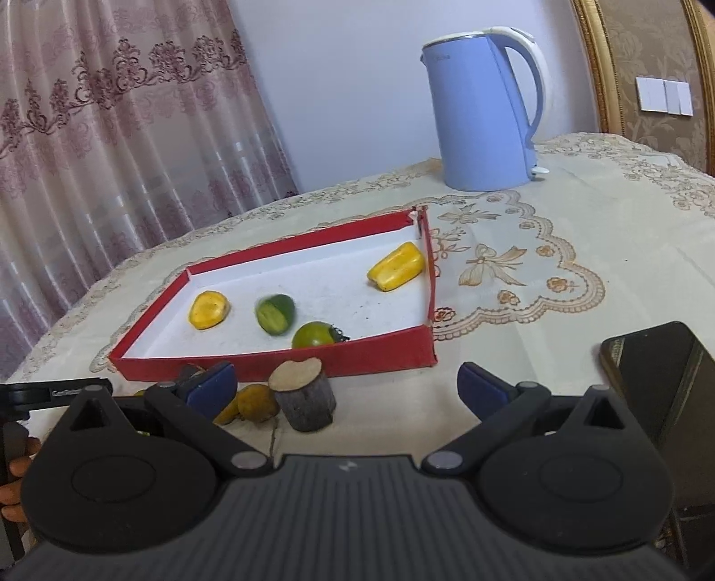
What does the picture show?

A black gripper faces a table with a red-rimmed tray of small yellow and green items, with a kettle behind it.

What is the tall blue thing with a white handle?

It is a kettle.

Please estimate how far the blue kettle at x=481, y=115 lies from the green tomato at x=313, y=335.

I'd say 37.2 centimeters.

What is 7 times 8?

Fifty-six

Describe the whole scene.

A table covered with a cream embroidered cloth holds a red and white tray with yellow and green fruit-like items in it. A blue kettle stands behind the tray, and a dark phone-like object lies on the right. Patterned curtains hang on the left, and a black gripper is in the foreground.

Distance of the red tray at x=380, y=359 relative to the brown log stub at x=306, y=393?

5.2 centimeters or so.

